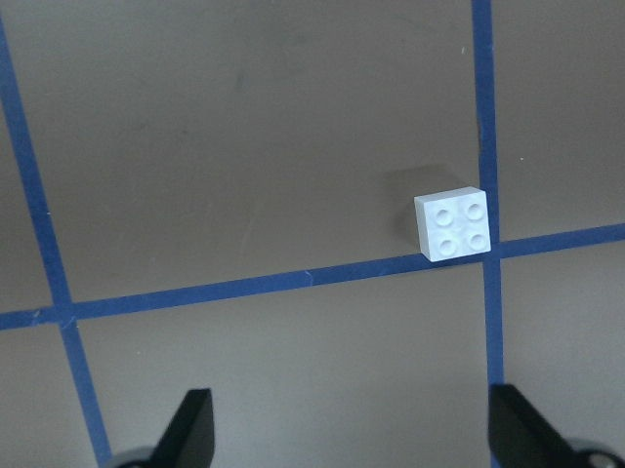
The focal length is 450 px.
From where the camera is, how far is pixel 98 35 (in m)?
0.219

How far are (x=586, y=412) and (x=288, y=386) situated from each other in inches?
7.26

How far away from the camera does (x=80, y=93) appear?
22.5 centimetres

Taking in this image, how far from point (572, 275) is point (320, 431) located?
0.566ft

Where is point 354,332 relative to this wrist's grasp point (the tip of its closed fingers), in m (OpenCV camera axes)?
(0.011, -0.001, 0.099)

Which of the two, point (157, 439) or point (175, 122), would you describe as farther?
point (157, 439)

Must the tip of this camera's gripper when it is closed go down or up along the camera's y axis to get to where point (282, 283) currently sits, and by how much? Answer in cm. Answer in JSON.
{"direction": "up", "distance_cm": 3.0}

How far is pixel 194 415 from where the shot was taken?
127mm

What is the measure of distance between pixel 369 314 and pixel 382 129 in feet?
0.336

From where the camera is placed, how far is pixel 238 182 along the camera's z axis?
0.238m

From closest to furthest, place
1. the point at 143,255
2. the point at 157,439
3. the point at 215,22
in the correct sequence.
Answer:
the point at 215,22
the point at 143,255
the point at 157,439

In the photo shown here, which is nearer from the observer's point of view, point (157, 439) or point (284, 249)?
point (284, 249)

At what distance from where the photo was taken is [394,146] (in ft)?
0.780

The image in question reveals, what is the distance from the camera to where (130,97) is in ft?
0.742

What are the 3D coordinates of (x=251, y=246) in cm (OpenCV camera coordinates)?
(-3.4, 0.7, 24.6)

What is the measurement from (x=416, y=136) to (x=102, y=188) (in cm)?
16.5

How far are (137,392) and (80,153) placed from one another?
137mm

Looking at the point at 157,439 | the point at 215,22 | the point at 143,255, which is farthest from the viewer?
the point at 157,439

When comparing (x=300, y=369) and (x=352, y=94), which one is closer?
(x=352, y=94)

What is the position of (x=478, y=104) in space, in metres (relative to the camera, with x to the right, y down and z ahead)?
(0.085, -0.067, 0.235)

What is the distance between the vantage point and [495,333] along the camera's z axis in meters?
0.264

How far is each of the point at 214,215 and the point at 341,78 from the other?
97 millimetres

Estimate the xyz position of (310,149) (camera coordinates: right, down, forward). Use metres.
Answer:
(-0.002, -0.044, 0.236)

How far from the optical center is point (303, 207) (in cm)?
24.2

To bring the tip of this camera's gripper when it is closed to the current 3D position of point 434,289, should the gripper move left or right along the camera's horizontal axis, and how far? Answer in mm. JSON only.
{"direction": "right", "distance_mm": 55}

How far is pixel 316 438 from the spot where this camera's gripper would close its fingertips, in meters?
0.131

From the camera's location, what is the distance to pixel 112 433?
0.266 meters
